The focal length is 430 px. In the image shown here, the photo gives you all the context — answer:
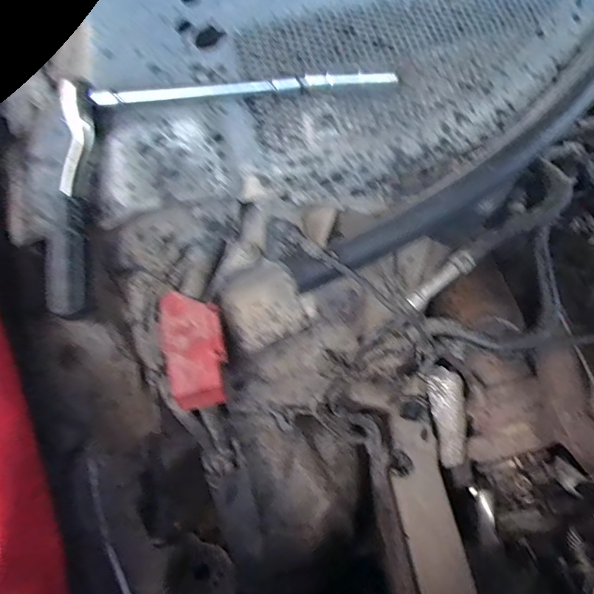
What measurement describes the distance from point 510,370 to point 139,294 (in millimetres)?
475

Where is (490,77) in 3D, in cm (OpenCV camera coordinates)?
(16.6, -18.9, 36.9)

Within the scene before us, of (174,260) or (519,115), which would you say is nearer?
(174,260)

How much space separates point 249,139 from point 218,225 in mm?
80

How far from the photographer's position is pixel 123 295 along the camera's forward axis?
0.330 m

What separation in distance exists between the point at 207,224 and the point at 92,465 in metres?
0.187

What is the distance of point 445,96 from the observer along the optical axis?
36.2cm

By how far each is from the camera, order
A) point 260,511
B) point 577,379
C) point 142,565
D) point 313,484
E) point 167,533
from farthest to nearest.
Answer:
point 577,379
point 313,484
point 260,511
point 167,533
point 142,565

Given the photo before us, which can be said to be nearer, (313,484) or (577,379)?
(313,484)

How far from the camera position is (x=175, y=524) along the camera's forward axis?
34.7 centimetres

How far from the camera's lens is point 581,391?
493mm

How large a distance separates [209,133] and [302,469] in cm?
32.5

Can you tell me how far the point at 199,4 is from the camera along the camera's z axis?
0.396 metres

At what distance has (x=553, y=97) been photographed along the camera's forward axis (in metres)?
0.371

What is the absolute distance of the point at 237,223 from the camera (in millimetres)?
333

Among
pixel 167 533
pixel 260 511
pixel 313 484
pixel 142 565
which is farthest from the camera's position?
pixel 313 484

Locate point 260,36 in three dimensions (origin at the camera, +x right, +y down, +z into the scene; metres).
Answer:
(-0.032, -0.230, 0.379)

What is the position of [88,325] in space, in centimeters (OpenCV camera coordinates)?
(-15.2, 2.1, 31.2)

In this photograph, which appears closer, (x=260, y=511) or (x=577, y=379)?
(x=260, y=511)

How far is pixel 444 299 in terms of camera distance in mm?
614

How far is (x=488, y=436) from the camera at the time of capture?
57.4 cm

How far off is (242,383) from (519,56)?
14.63 inches

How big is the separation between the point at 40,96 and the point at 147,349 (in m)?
0.231
